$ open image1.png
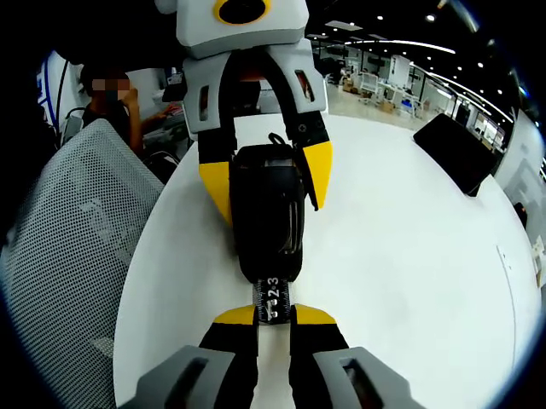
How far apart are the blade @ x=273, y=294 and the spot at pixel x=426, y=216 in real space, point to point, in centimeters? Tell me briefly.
Roughly 22.4 cm in a straight line.
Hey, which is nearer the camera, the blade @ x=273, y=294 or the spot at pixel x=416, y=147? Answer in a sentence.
The blade @ x=273, y=294 is in front.
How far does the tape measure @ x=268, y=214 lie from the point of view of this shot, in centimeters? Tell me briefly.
Approximately 10.4 cm.
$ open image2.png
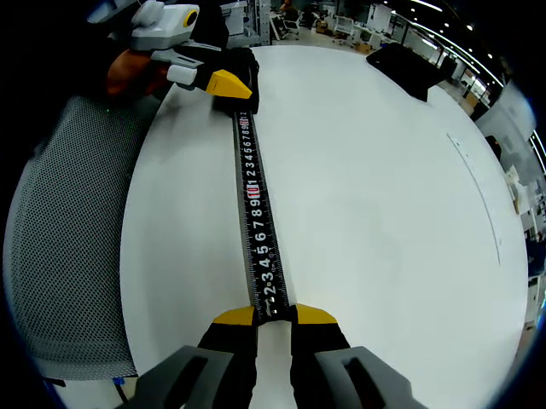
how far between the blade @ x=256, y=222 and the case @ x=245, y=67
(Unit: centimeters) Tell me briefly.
About 18.4 cm apart.
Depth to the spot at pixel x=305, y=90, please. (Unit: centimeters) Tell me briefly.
Around 22.5 cm.
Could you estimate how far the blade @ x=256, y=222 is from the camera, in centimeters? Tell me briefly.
Approximately 13.0 cm.
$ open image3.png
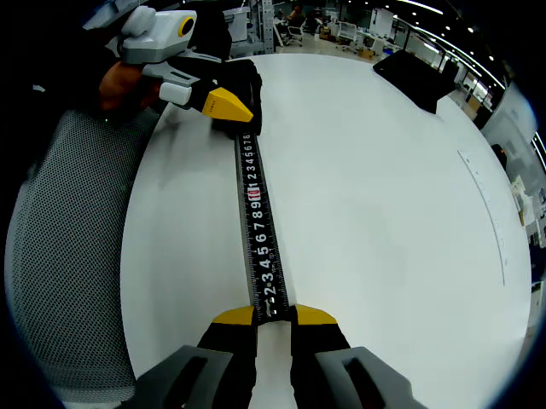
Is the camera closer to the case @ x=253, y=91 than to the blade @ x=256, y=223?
no
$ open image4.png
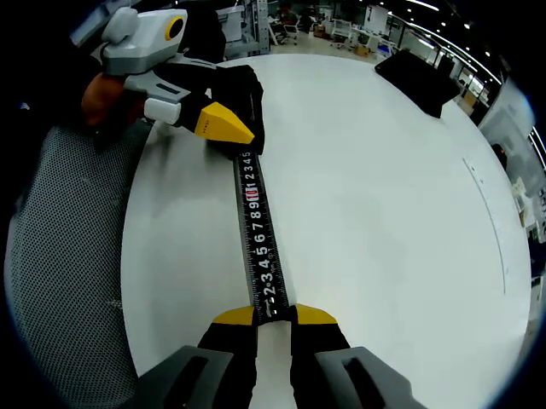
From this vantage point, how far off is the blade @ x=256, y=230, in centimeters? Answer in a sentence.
It's 13.0 cm away.
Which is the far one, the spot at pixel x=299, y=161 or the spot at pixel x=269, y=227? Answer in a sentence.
The spot at pixel x=299, y=161 is further.
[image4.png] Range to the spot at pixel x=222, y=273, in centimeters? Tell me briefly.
Approximately 13.6 cm.
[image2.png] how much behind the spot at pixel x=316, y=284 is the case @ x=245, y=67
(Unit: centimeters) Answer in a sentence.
My estimate is 2.6 cm.
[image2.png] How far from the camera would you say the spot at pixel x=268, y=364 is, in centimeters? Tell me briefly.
Maybe 10.7 cm.
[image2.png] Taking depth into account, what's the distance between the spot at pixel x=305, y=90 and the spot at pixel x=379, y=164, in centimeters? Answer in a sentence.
That's roughly 15.9 cm.
